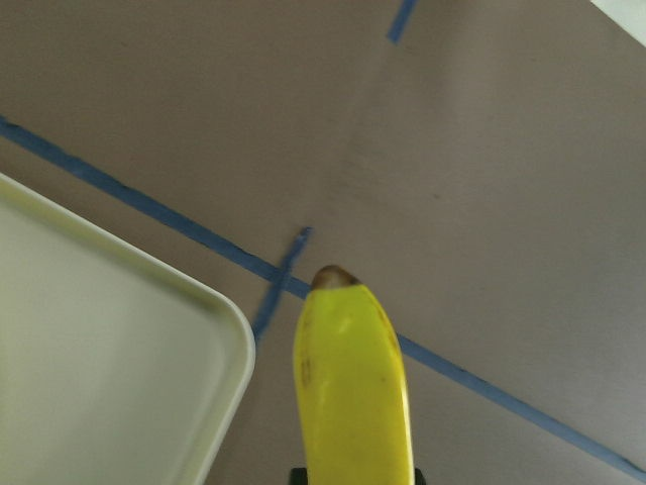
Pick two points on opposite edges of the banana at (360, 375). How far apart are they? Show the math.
Physical span ≈ 3.0 cm
Edges: (295, 381), (404, 372)
Span in the image = √((404 - 295)² + (381 - 372)²) = 109 px
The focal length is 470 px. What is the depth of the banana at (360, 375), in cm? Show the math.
Distance from the camera = focal length · physical span / span in the image = 470 · 3.0 / 109 = 12.9 cm
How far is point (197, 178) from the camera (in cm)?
28.4
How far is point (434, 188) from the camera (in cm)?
35.1
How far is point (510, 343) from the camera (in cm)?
35.2
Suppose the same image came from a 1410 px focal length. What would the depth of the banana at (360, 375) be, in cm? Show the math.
Distance from the camera = focal length · physical span / span in the image = 1410 · 3.0 / 109 = 38.8 cm
